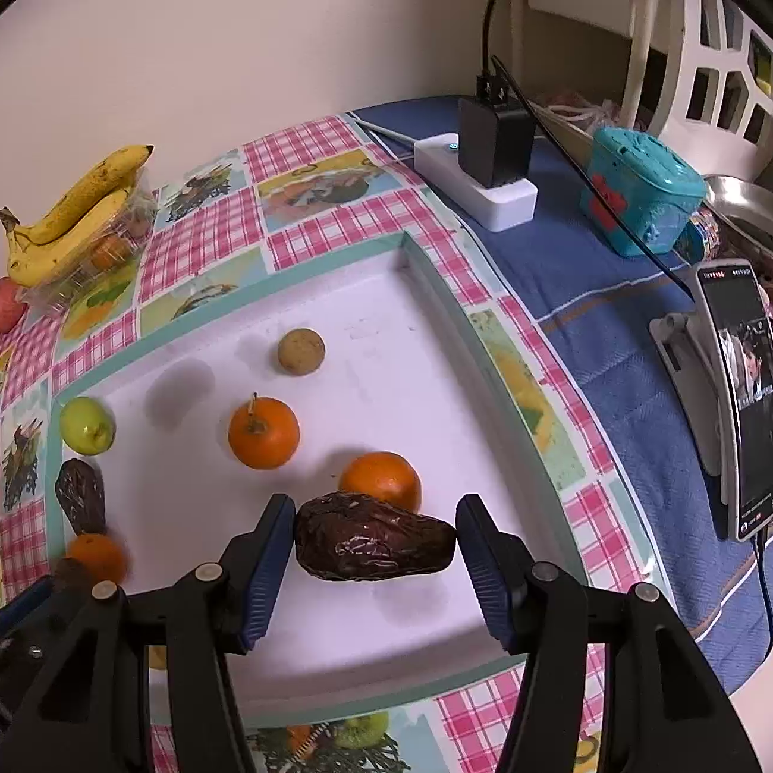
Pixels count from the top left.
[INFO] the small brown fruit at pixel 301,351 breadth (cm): 2.8
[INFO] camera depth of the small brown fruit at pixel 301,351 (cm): 18.6
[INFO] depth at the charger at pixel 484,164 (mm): 203
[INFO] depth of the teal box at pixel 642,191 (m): 0.162
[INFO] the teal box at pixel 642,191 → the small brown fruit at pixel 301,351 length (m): 0.250
